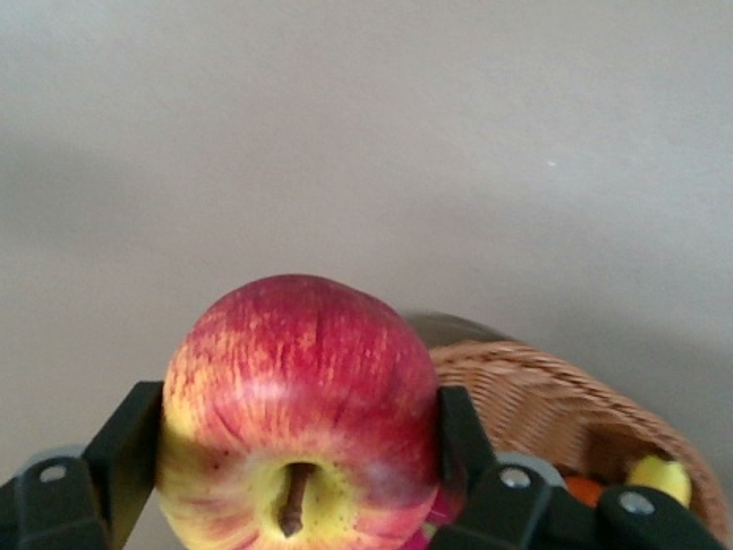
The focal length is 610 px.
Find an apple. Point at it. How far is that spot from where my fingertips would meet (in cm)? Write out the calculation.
Where the fingertips would meet: pixel (301, 432), depth ≈ 16.4 cm
Apple: pixel (297, 416), depth ≈ 12.5 cm
Ahead = object depth - fingertip depth = 12.5 - 16.4 = -3.9 cm
Right of the fingertips ≈ 0.2 cm
Down from the fingertips ≈ -1.8 cm
Straight-line distance = √(ahead² + right² + down²) = √((-3.9)² + 0.2² + (-1.8)²) = 4.3 cm
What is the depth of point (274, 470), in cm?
13.3
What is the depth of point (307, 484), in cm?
13.8
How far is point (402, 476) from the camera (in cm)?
13.1
